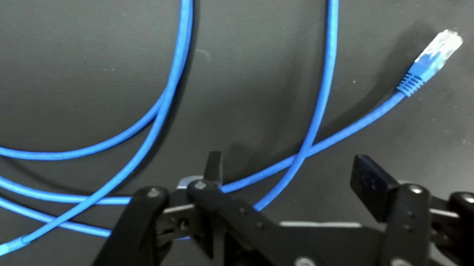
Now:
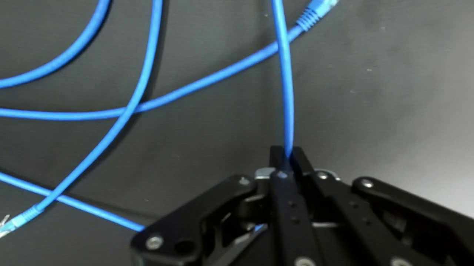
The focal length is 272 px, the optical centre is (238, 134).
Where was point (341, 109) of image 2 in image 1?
[454, 163]
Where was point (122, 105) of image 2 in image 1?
hidden
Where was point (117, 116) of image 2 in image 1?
hidden
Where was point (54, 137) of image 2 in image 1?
hidden
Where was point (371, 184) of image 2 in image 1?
on the gripper
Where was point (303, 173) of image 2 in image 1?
on the gripper
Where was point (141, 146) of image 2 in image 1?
hidden
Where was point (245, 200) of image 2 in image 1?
on the gripper
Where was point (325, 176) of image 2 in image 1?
on the gripper
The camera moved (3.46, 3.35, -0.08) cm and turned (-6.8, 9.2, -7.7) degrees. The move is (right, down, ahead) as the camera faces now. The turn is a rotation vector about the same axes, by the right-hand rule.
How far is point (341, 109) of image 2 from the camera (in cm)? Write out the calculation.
Same point in image 1: (454, 163)
Lens distortion: small
With the camera's turn undone = (454, 163) rotated by (6.8, -9.2, 7.7) degrees = (386, 152)
Disparity in x = 386 - 341 = 45 px
Pixels from centre = 386 - 238 = 148 px
Depth = (focal length * move right - pixels from centre * move ahead) / disparity = (272 * 3.46 - 148 * (-0.08)) / 45 = (941.12 - (-11.84)) / 45 = 952.96 / 45 = 21.2 cm
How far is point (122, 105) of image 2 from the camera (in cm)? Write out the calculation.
Same point in image 1: hidden, so can't triangulate
Estimated depth ≈ 20.5 cm
